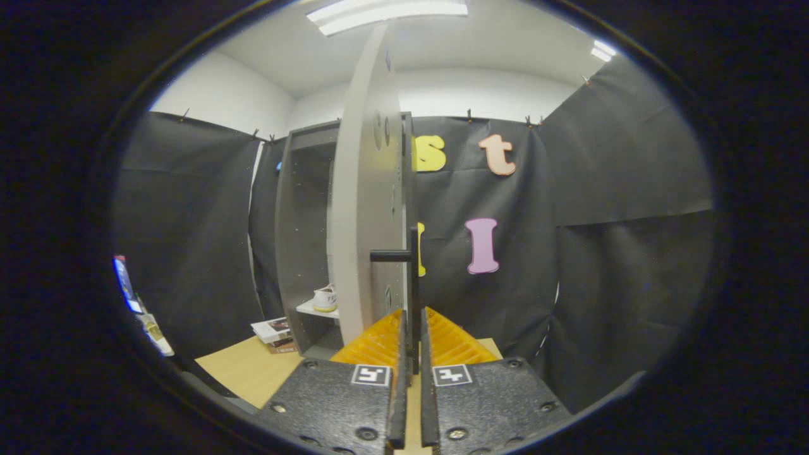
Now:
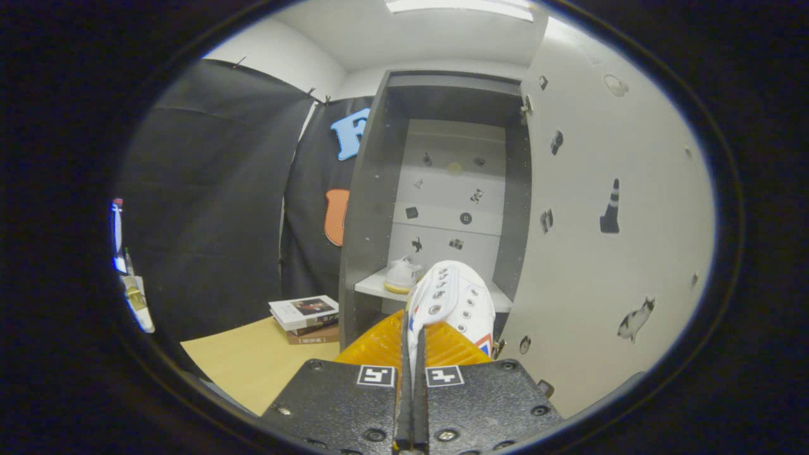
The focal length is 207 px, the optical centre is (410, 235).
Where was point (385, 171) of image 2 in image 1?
[307, 216]
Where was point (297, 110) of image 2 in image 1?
[246, 154]
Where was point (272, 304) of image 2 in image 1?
[253, 325]
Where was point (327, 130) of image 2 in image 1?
[273, 171]
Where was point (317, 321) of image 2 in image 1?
[287, 335]
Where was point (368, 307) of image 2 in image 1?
[318, 321]
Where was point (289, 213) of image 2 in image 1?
[256, 249]
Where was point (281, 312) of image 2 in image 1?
[260, 330]
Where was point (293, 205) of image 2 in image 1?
[258, 242]
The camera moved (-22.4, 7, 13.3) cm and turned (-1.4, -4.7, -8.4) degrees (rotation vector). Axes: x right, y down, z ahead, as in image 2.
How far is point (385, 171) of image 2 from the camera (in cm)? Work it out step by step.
In image 1: (307, 216)
Lens distortion: too large to triangulate
Estimated depth ≈ 53.7 cm
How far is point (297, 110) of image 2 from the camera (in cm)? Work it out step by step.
In image 1: (246, 154)
Lens distortion: too large to triangulate
Estimated depth ≈ 85.4 cm
